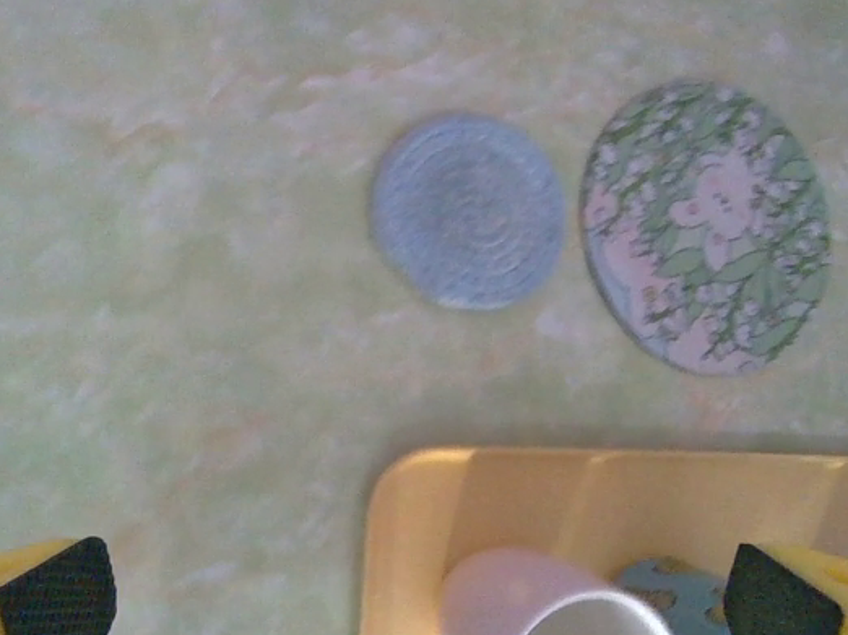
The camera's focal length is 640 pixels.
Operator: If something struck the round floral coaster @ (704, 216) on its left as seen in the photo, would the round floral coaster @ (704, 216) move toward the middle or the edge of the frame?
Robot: The edge
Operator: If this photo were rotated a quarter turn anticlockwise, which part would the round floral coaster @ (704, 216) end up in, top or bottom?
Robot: Top
